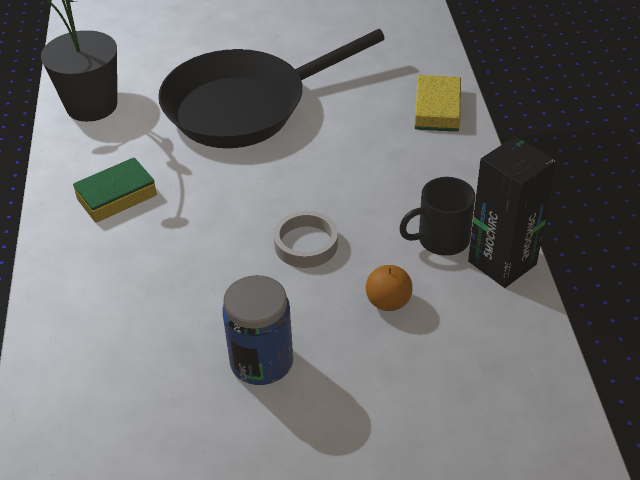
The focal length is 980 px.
Query: Compare the spot at pixel (287, 106) with the box @ (510, 210): which one is closer to the camera?
Result: It's the box @ (510, 210).
Query: How far away from the viewer does the pan @ (242, 93) sit?
Result: It's roughly 1.69 m from the lens.
Query: Which one's nearer, the jar @ (258, 329) or the spot at pixel (296, 71)?
Result: The closer one is the jar @ (258, 329).
Query: Which is closer: the spot at pixel (294, 362), the spot at pixel (237, 46)?
Result: the spot at pixel (294, 362)
